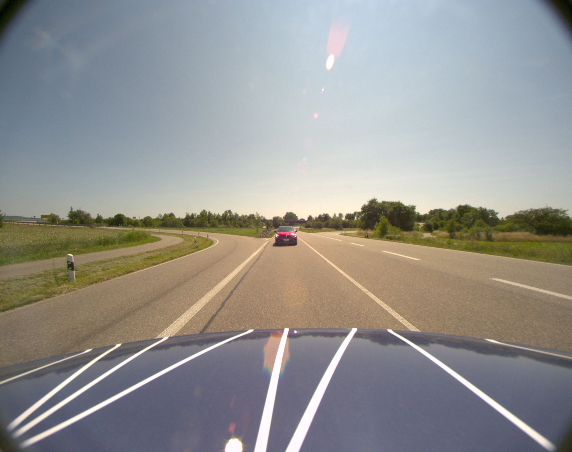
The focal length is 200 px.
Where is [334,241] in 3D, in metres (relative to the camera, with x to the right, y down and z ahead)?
(4.58, 1.30, 19.42)

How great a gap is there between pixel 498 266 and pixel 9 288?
1630cm

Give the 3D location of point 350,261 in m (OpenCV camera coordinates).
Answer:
(2.83, 1.47, 8.90)

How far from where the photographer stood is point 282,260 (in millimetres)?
9868

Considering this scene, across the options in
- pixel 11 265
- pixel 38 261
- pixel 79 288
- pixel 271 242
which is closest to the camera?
pixel 79 288

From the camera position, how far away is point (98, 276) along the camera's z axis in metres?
8.52

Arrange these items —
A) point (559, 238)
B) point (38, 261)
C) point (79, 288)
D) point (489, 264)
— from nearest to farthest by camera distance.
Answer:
1. point (79, 288)
2. point (489, 264)
3. point (38, 261)
4. point (559, 238)

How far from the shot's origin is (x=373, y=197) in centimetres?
4988

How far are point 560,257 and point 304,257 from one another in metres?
13.2

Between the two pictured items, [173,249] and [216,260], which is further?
[173,249]

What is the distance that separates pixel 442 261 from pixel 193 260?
11.8 m

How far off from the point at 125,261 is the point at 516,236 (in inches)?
2092

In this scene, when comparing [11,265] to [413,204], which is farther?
[413,204]

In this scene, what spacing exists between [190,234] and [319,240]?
29322 mm

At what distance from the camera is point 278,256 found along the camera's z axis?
11185 millimetres

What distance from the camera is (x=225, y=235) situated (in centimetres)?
3736

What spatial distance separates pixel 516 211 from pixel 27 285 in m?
70.1

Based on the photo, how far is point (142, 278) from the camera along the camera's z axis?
7229 mm

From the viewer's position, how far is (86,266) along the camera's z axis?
30.3ft

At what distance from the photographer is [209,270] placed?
8220 millimetres

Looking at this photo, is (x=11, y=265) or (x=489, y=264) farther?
(x=11, y=265)

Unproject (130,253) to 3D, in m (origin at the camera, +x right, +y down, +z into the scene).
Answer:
(-10.84, 1.77, 13.94)

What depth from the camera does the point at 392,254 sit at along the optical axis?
10862 mm
